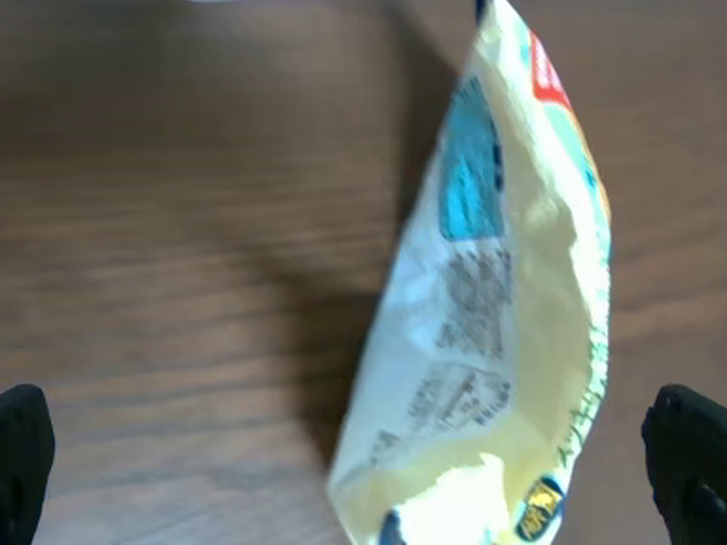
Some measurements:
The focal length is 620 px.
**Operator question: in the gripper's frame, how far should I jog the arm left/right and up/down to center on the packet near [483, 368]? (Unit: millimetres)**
right: 45; down: 61

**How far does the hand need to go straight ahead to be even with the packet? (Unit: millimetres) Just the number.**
83

